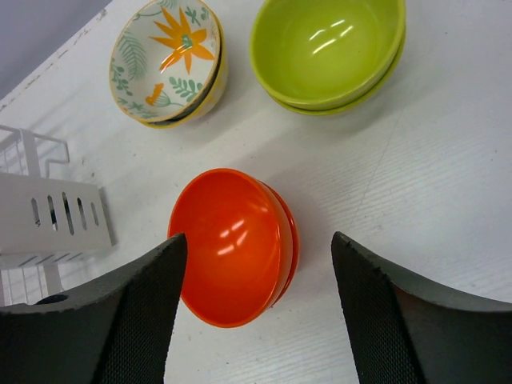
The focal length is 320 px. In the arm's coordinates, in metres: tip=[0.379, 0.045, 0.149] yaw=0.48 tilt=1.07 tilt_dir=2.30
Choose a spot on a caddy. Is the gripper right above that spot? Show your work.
Caddy: pixel (52, 216)
Where the gripper would land: (326, 236)
Error right in the picture: about -0.252 m
Error up in the picture: about 0.020 m
Picture right, in the arm's axes = (cos(yaw), sin(yaw)) = (cos(0.48), sin(0.48)) = (0.887, 0.462)
Picture up, in the arm's axes = (-sin(yaw), cos(yaw)) = (-0.462, 0.887)
Move = error right * picture right + error up * picture up = -0.252 * (0.887, 0.462) + 0.020 * (-0.462, 0.887) = (-0.233, -0.099) m
New position = tip + move = (0.379, 0.045) + (-0.233, -0.099) = (0.146, -0.054) m
Length of the move = sqrt((-0.233)^2 + (-0.099)^2) = 0.253 m
Lined up (within 0.02 m)? 0.253 >= 0.02, so no
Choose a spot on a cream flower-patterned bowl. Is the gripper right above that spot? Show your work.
Cream flower-patterned bowl: pixel (167, 60)
Where the gripper would land: (326, 236)
Error right in the picture: about -0.154 m
Error up in the picture: about 0.183 m
Picture right, in the arm's axes = (cos(yaw), sin(yaw)) = (cos(0.48), sin(0.48)) = (0.887, 0.462)
Picture up, in the arm's axes = (-sin(yaw), cos(yaw)) = (-0.462, 0.887)
Move = error right * picture right + error up * picture up = -0.154 * (0.887, 0.462) + 0.183 * (-0.462, 0.887) = (-0.221, 0.091) m
New position = tip + move = (0.379, 0.045) + (-0.221, 0.091) = (0.158, 0.136) m
Length of the move = sqrt((-0.221)^2 + 0.091^2) = 0.239 m
Lined up (within 0.02 m)? 0.239 >= 0.02, so no
